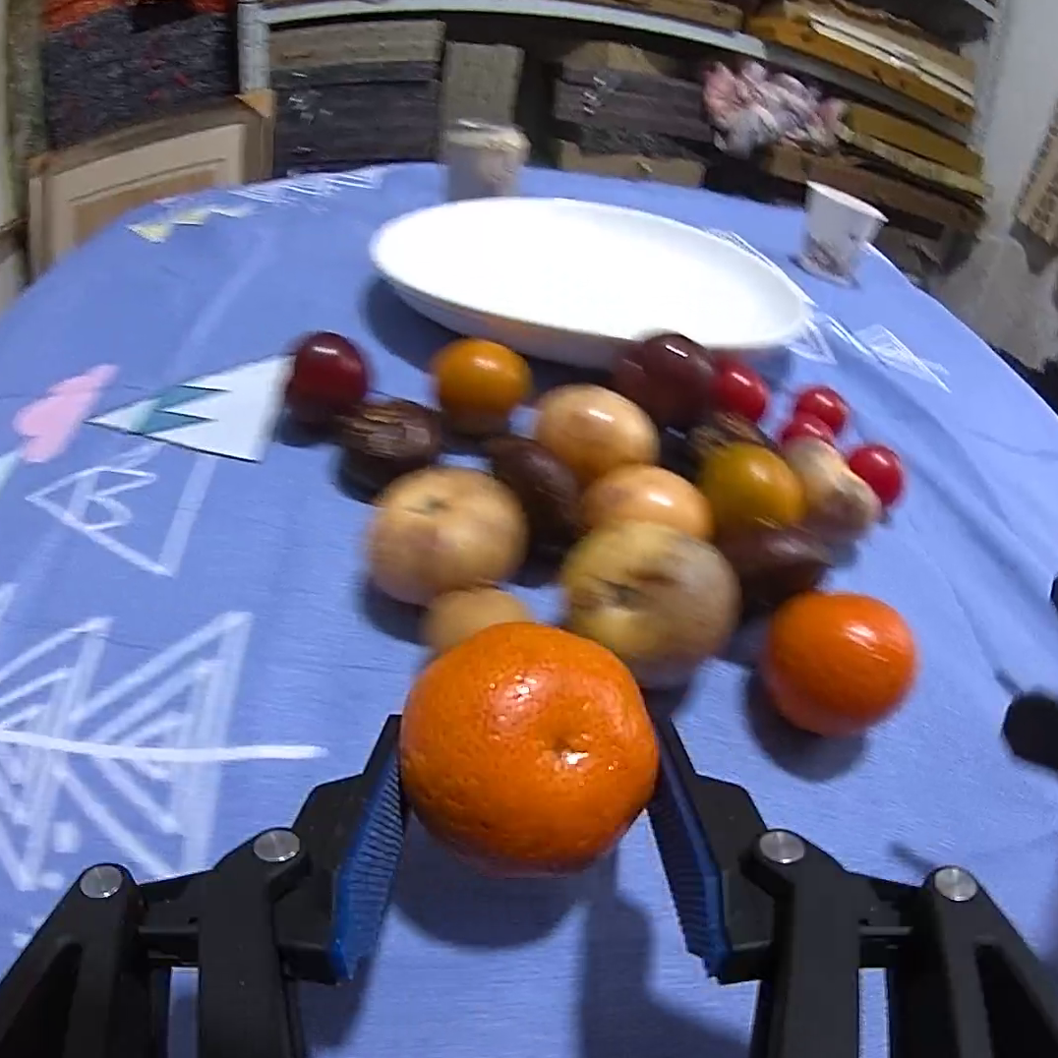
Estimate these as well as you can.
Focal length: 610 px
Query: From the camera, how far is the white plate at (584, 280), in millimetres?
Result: About 352 millimetres
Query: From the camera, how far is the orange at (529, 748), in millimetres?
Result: About 91 millimetres
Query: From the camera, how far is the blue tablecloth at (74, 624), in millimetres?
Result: About 163 millimetres
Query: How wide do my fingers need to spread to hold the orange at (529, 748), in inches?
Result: About 2 inches
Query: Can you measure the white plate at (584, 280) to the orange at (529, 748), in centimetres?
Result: About 34 centimetres
